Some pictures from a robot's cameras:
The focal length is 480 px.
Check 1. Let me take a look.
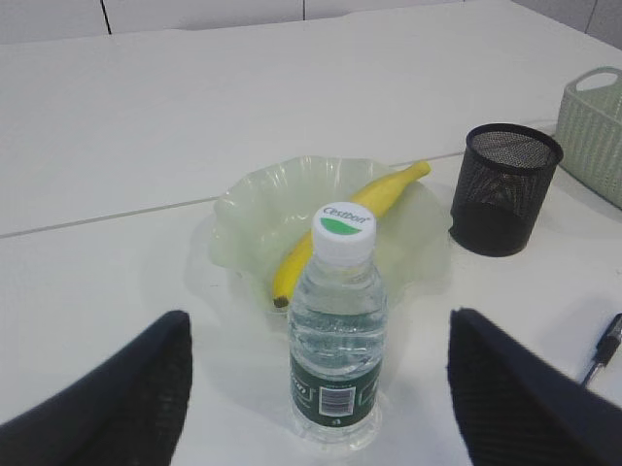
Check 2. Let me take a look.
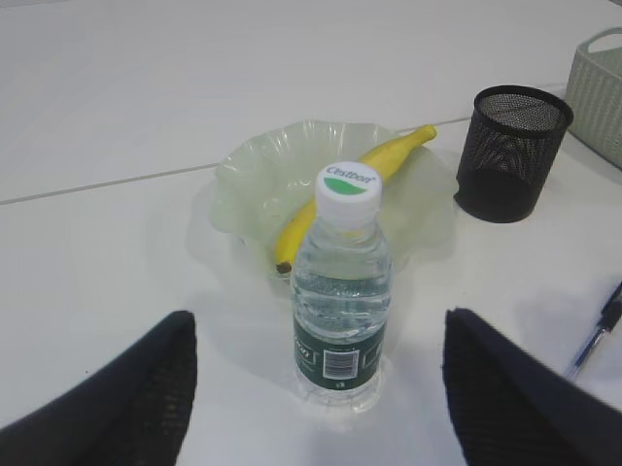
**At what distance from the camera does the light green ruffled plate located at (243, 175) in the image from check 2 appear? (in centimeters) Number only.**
44.7

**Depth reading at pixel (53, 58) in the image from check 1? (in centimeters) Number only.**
84.9

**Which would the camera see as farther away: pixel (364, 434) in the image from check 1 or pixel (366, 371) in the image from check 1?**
pixel (364, 434) in the image from check 1

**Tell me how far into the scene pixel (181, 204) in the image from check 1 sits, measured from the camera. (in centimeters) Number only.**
53.3

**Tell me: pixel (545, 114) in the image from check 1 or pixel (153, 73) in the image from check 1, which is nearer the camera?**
pixel (545, 114) in the image from check 1

